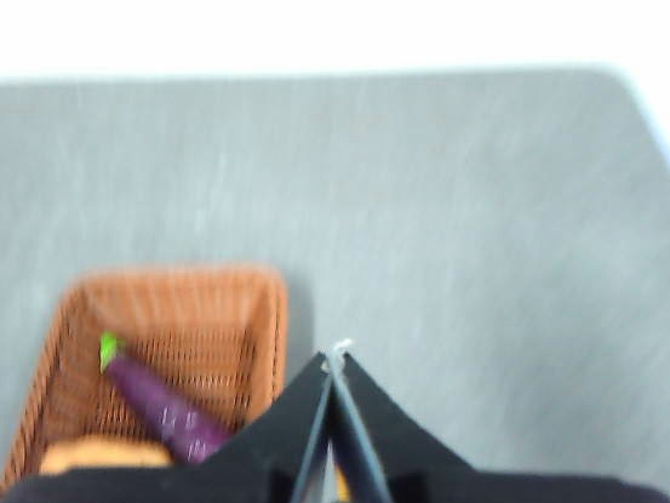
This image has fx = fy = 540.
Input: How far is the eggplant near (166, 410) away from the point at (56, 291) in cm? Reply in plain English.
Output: Around 20.9 cm, point to point.
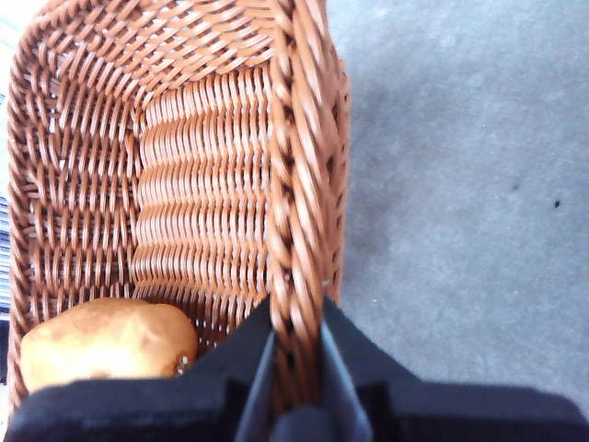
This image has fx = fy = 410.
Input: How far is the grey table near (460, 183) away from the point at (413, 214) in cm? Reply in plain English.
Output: Around 3.6 cm, point to point.
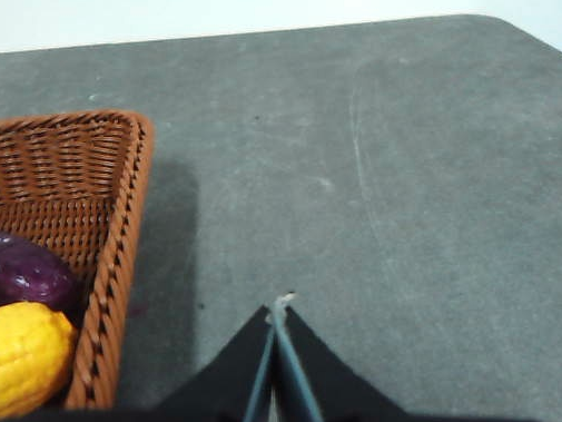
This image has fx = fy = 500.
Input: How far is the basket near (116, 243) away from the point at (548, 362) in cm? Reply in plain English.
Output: Around 21.8 cm, point to point.
